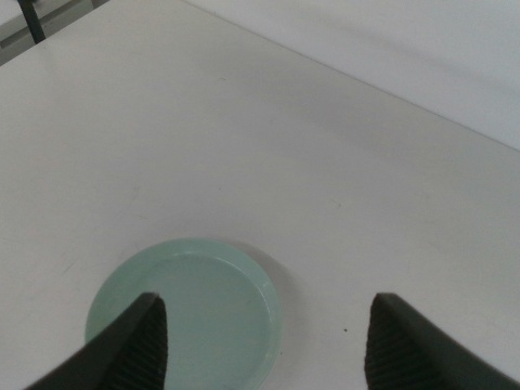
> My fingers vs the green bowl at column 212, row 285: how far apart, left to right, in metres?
left 0.039
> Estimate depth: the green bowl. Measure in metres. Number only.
0.511
